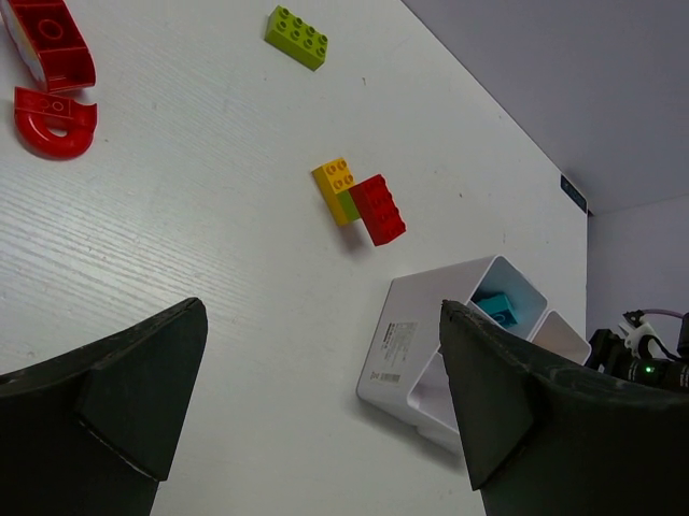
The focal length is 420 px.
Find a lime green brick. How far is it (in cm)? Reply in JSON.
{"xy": [287, 32], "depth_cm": 42.3}
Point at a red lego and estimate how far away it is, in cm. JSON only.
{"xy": [371, 198], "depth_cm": 40.3}
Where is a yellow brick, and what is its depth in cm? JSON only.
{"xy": [334, 177], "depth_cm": 42.9}
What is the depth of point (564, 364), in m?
0.089
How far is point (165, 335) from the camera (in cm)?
11.4
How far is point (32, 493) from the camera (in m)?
0.068
